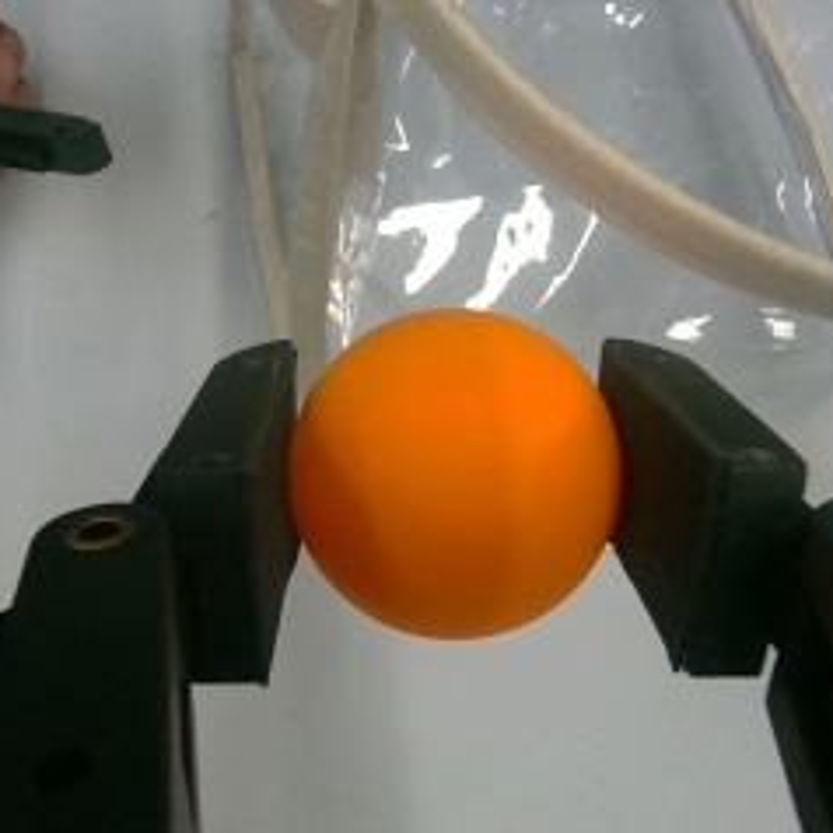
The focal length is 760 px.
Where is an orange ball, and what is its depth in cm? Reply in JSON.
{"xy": [453, 467], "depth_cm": 8.8}
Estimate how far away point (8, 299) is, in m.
0.335
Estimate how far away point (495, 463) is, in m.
0.088
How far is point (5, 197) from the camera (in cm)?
34.9
